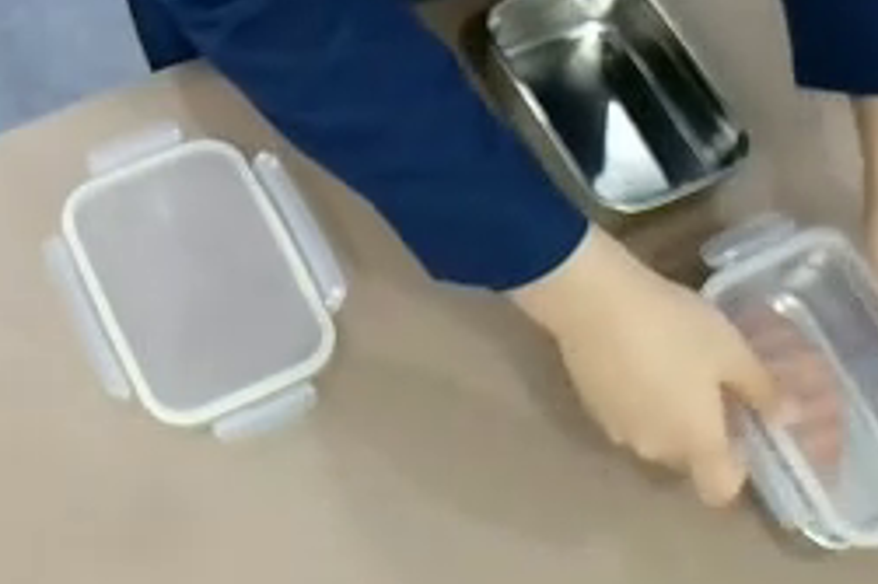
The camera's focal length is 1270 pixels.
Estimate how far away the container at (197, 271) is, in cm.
81.0
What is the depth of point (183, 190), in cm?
81.0
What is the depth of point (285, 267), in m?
0.800
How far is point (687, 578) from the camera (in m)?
0.766
